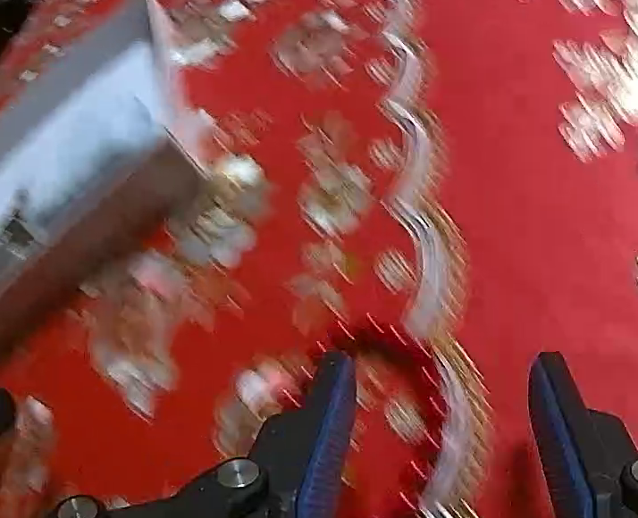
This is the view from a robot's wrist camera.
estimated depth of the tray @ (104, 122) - 25.8 cm.
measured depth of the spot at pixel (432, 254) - 18.1 cm.
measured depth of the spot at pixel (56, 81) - 39.3 cm.
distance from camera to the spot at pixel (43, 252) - 24.9 cm.
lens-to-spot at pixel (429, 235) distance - 18.5 cm.
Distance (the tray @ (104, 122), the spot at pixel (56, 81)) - 18.7 cm.
